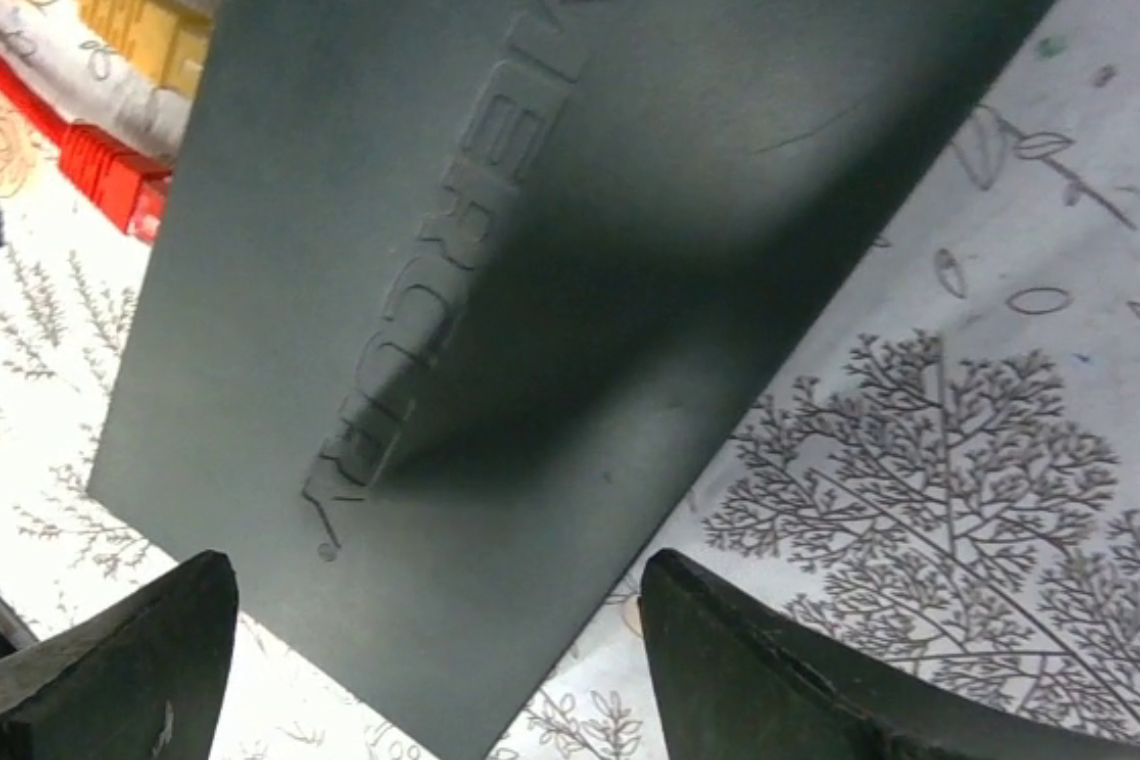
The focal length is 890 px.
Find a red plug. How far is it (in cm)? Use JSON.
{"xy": [117, 174], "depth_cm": 16.5}
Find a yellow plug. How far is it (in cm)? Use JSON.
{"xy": [154, 31], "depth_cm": 15.1}
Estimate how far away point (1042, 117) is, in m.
0.118
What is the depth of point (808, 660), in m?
0.094
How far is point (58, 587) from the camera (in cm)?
24.4
